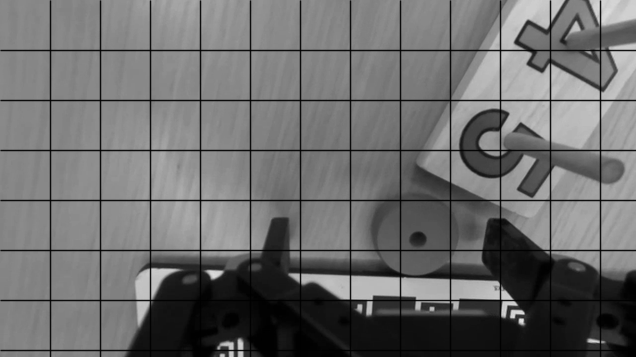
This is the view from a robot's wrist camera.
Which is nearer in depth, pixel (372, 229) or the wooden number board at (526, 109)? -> The wooden number board at (526, 109)
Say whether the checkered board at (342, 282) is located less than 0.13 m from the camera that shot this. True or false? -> False
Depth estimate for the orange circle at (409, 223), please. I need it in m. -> 0.155 m
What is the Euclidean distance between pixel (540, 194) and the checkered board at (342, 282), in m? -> 0.092 m
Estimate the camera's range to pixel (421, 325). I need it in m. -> 0.092 m
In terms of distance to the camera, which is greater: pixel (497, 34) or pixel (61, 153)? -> Pixel (61, 153)
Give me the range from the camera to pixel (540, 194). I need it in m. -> 0.150 m
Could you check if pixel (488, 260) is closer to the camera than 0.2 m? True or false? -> True
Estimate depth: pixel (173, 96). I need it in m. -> 0.149 m
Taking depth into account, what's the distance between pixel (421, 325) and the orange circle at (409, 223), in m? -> 0.066 m
